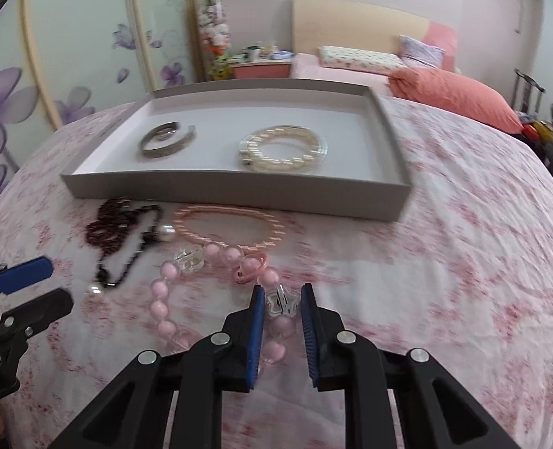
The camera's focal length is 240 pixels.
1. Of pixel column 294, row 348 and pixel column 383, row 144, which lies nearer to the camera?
pixel column 294, row 348
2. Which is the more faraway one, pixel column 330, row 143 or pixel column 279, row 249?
pixel column 330, row 143
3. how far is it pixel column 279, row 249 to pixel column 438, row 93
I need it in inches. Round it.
44
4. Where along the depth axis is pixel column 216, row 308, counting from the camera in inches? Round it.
5
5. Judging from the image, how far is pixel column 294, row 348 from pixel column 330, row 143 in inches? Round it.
7
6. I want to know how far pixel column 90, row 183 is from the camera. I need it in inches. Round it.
7
